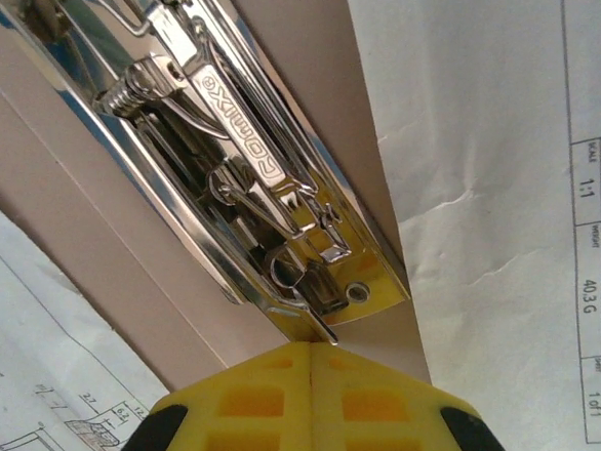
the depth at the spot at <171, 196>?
3.3 inches.
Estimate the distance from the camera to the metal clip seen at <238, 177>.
3.3 inches.
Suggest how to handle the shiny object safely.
Grip its outer edges, avoiding the moving parts.
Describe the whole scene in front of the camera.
A shiny metal mechanism with springs and a lever lies on a brownish surface, with white printed sheets on either side of it. The tips of a yellow gripper reach in from the bottom of the view, close to the end of the mechanism.
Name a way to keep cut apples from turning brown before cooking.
Toss them in lemon juice.
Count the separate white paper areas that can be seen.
There are two, one on the left and one on the right.
